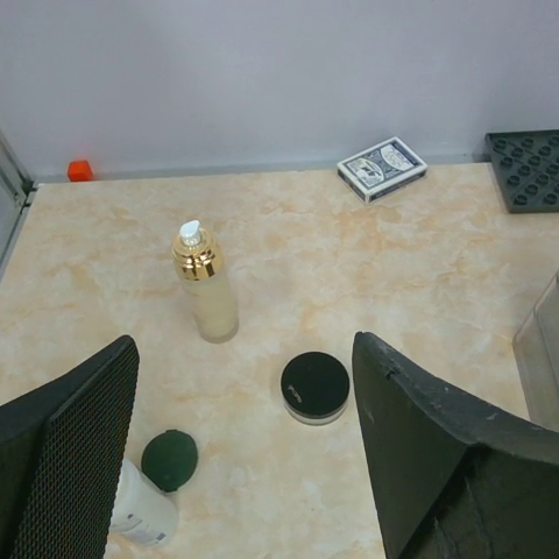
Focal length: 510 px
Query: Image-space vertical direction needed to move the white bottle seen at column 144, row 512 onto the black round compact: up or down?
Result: up
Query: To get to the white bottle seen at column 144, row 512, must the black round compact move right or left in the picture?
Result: left
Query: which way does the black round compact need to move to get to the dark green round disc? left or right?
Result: left
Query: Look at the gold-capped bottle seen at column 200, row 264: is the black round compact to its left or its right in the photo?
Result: right
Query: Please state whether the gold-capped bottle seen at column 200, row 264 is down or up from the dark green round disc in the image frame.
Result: up
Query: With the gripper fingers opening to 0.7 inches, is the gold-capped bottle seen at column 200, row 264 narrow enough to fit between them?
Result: no
